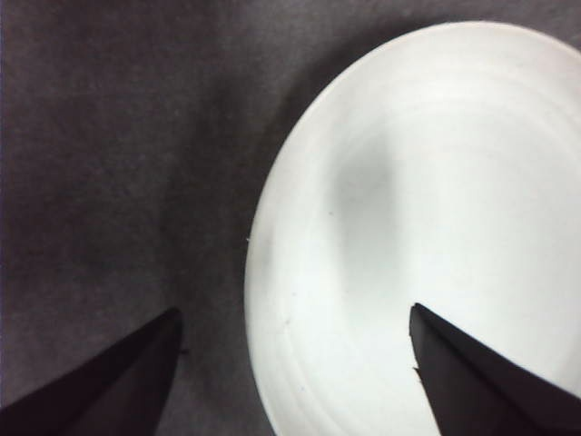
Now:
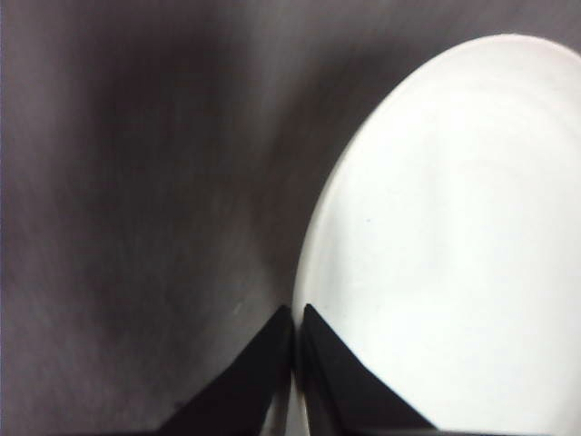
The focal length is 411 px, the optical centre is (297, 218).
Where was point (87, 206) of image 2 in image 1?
[60, 122]
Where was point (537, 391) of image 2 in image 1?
out of view
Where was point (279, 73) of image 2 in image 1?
out of view
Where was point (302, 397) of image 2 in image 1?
on the gripper
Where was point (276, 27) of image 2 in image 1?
out of view
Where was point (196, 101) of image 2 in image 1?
out of view
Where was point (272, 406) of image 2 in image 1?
on the gripper
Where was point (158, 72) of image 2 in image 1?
out of view
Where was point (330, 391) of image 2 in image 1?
on the gripper
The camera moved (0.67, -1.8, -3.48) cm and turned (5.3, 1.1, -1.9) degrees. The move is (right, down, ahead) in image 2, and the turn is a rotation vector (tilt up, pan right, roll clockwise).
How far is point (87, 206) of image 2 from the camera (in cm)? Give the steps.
Same point in image 1: (60, 122)
Lens distortion: small
Corrected for the turn = (60, 122) rotated by (-5.3, -1.1, 1.9) degrees = (56, 153)
Parallax in y = 153 - 206 = -53 px
Pixels from centre = 153 - 218 = -65 px
Depth = (focal length * move down - pixels from centre * move ahead) / parallax = (411 * (-1.8) - (-65) * (-3.48)) / (-53) = (-739.8 - 226.2) / (-53) = -966 / (-53) = 18.2 cm
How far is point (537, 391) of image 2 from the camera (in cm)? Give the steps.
Same point in image 1: out of view, so can't triangulate
Depth by eye ~ 18.3 cm
